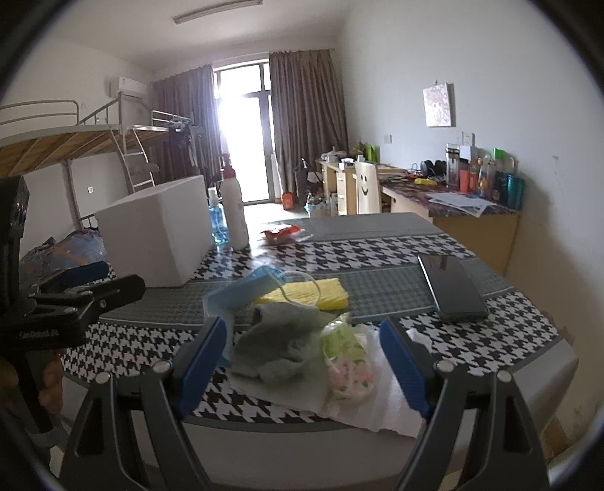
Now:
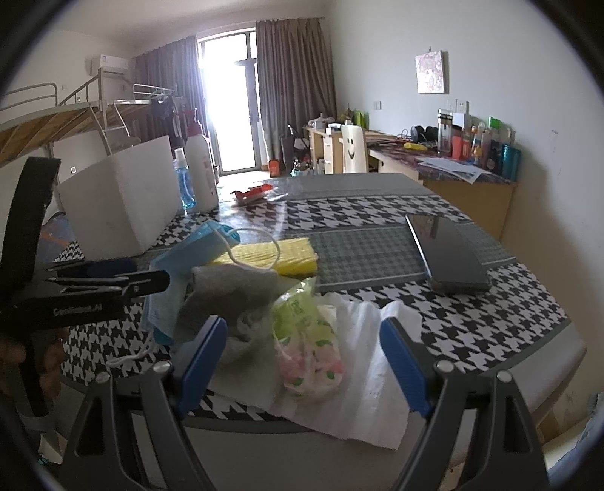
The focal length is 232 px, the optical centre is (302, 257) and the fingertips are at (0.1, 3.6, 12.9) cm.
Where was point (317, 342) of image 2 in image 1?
[354, 360]
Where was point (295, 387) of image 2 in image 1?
[342, 392]
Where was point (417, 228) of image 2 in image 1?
[428, 267]
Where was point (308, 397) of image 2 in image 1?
[349, 401]
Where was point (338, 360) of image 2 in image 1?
[370, 374]
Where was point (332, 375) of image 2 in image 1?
[366, 384]
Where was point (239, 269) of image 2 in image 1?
[291, 306]
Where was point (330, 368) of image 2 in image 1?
[364, 379]
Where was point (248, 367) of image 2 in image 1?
[299, 382]
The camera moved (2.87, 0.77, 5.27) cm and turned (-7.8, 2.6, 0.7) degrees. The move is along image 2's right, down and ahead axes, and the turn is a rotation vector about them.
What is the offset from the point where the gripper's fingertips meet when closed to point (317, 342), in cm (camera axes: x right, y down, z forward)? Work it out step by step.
Same point in image 1: (354, 360)
Lens distortion: too large to triangulate
Estimated depth: about 14.5 cm
Right of the camera: about 1.0 cm
Down from the camera: about 5.5 cm
Offset = (right, down, depth) - fingertips = (1.0, 5.5, 14.5) - (0.1, 3.6, 12.9) = (0.9, 1.9, 1.6) cm
If I closed now, would that point be between the fingertips? no
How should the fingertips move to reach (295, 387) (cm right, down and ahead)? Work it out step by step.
Same point in image 1: (342, 392)
Lens distortion: too large to triangulate
Estimated depth: about 12.2 cm
Right of the camera: about -0.4 cm
Down from the camera: about 7.7 cm
Offset = (right, down, depth) - fingertips = (-0.4, 7.7, 12.2) - (0.1, 3.6, 12.9) = (-0.5, 4.1, -0.7) cm
If I closed now, would that point be between the fingertips? no
